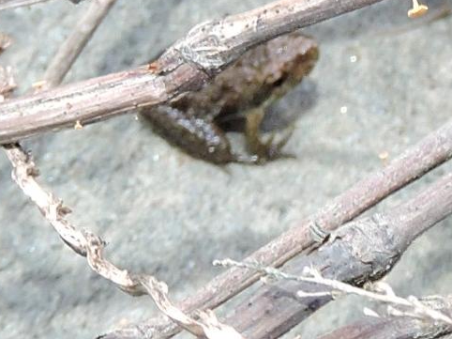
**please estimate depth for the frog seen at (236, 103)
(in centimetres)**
15.3 cm

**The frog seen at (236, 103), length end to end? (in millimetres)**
23 mm

